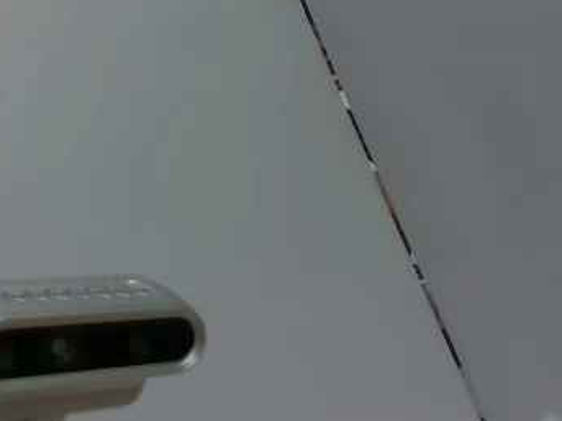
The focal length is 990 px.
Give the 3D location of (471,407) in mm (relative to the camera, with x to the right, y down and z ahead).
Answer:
(161, 167, 872)

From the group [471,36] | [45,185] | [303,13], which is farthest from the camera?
[303,13]

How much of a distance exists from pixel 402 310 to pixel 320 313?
0.07 meters

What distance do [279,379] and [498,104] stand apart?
293 mm

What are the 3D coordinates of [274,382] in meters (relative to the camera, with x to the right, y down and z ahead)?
(-0.006, 0.141, 0.826)

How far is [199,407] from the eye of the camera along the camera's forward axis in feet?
2.64

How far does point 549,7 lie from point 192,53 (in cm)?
33.6

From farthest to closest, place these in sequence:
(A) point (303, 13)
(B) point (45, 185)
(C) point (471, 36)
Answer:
(A) point (303, 13)
(B) point (45, 185)
(C) point (471, 36)

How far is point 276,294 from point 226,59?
0.679 feet

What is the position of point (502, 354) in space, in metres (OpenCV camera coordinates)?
(0.177, 0.115, 0.819)

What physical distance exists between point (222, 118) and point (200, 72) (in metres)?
0.04

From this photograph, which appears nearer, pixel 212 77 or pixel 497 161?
pixel 497 161

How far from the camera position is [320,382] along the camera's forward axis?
0.84 m

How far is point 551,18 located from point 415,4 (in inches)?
5.76

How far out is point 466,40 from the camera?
70.1cm

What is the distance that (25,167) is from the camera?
78.7 centimetres

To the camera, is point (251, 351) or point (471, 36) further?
point (251, 351)

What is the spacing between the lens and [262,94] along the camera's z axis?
2.832ft

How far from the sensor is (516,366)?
80.5cm

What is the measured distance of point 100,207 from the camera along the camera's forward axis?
2.633ft

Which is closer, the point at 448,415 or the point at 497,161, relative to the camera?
the point at 497,161

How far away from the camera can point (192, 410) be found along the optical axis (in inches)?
31.59

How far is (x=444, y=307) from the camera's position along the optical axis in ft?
2.85
